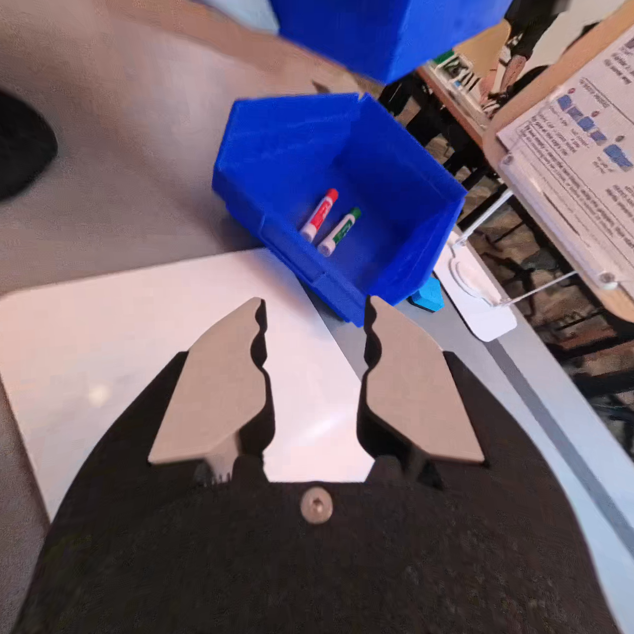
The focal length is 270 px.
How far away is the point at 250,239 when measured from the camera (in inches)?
11.67

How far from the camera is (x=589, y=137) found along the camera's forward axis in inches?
12.71

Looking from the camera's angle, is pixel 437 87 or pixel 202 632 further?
pixel 437 87

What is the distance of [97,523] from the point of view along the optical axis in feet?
0.166

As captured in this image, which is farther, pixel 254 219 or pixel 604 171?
pixel 604 171

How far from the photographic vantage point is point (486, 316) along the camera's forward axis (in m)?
0.460

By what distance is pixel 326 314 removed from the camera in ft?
0.976

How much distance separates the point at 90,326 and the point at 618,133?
56.5 centimetres

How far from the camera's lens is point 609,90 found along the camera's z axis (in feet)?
1.021

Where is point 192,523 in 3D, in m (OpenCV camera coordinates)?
(-0.022, 0.036, 0.047)

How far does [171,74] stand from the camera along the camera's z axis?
0.363 meters

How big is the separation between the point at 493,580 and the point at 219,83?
1.860ft

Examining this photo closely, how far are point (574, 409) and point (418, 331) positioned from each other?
55.7cm

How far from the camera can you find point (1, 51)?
255mm

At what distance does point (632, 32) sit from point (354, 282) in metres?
0.410

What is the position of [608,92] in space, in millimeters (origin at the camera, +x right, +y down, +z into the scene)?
(339, -261, 311)

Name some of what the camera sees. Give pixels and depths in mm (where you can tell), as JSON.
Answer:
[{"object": "red marker", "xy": [320, 214], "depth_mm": 337}, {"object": "printed sheet", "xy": [585, 169], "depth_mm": 326}, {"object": "whiteboard", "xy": [135, 343], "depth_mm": 198}, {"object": "clear sign holder", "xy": [478, 301]}, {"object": "green marker", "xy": [339, 230], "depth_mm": 347}, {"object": "light blue block", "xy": [428, 296], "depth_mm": 372}]

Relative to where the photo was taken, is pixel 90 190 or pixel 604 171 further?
pixel 604 171
